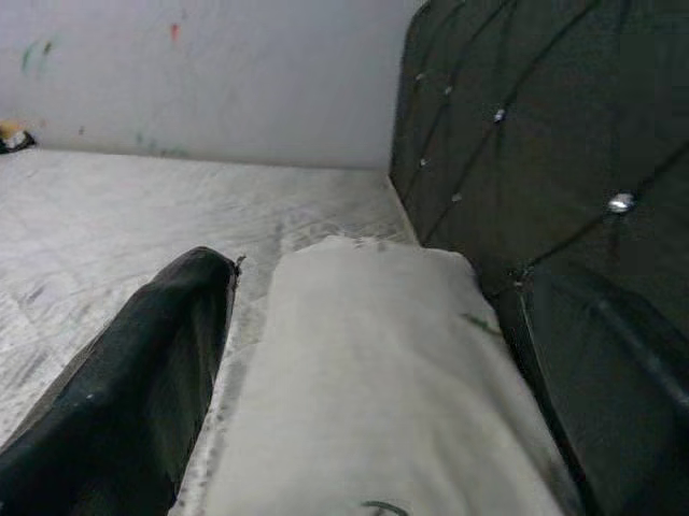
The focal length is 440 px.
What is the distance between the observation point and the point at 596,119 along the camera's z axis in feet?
1.38

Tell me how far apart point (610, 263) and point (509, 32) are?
1.285 feet

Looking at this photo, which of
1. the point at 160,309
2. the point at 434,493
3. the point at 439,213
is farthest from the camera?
the point at 439,213

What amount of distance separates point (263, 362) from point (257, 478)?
0.15 metres

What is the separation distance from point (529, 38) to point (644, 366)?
604 mm

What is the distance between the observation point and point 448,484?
32.8 cm

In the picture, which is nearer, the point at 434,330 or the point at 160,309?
the point at 160,309

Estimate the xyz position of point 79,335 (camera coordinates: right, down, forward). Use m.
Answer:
(-0.406, 0.125, 0.667)

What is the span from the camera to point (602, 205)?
0.40 metres

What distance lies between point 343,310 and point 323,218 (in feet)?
2.07

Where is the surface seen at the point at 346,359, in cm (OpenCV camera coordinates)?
(0.1, 10.6, 44.0)

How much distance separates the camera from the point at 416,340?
0.46m

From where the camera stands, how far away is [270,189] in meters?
1.28

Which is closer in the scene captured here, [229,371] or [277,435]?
[277,435]

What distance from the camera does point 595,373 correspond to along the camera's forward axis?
0.08 meters

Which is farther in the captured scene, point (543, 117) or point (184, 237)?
point (184, 237)

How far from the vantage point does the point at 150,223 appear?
102.3cm

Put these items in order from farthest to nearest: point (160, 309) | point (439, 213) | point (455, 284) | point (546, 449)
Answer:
point (439, 213)
point (455, 284)
point (546, 449)
point (160, 309)

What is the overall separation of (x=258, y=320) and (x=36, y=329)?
337 millimetres

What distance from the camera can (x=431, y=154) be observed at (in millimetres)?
973

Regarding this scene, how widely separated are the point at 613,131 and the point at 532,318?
0.38 m

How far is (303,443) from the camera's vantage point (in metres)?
0.37

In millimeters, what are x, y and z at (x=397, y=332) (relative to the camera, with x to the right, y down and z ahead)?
(57, 84, 469)
